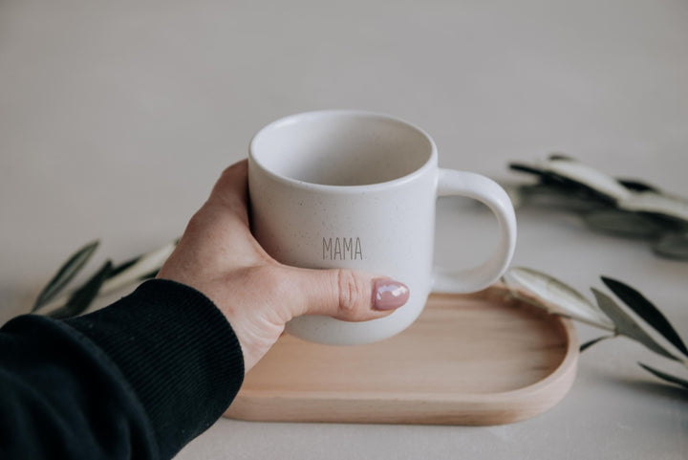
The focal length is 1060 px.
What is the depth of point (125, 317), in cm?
43.7
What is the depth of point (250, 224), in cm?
49.9
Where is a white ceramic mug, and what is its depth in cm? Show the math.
Pixel: (363, 209)
Endpoints: (250, 148), (493, 280)
Apparent span = sqrt((493 - 250)^2 + (280 - 148)^2) = 277 px
Real span: about 12.6 cm
Depth = focal length * real span / apparent span = 1060 * 12.6 / 277 = 48.2 cm
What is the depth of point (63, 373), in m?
0.408
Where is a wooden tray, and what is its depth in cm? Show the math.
Pixel: (422, 370)
Endpoints: (233, 402), (577, 347)
Apparent span = sqrt((577 - 233)^2 + (402 - 347)^2) = 348 px
Real span: about 17.5 cm
Depth = focal length * real span / apparent span = 1060 * 17.5 / 348 = 53.3 cm
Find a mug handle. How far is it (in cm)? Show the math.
Pixel: (505, 225)
Endpoints: (476, 290), (479, 174)
Apparent span = sqrt((479 - 476)^2 + (290 - 174)^2) = 116 px
Real span: about 5.3 cm
Depth = focal length * real span / apparent span = 1060 * 5.3 / 116 = 48.4 cm
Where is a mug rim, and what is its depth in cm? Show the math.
Pixel: (342, 187)
Endpoints: (248, 149), (436, 155)
Apparent span = sqrt((436 - 248)^2 + (155 - 149)^2) = 188 px
Real span: about 8.2 cm
Depth = focal length * real span / apparent span = 1060 * 8.2 / 188 = 46.2 cm
